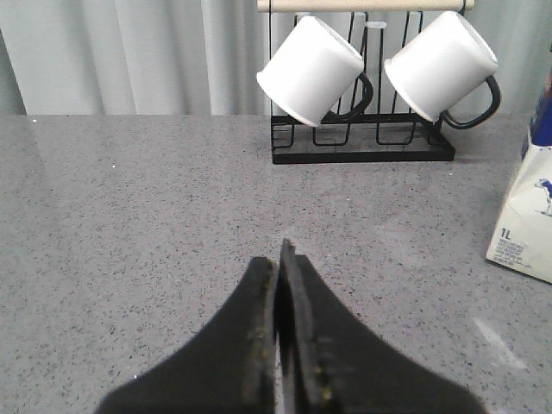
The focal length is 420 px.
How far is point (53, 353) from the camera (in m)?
0.292
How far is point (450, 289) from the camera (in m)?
0.341
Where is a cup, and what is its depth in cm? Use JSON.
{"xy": [315, 65], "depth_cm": 43.9}
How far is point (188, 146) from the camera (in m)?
0.576
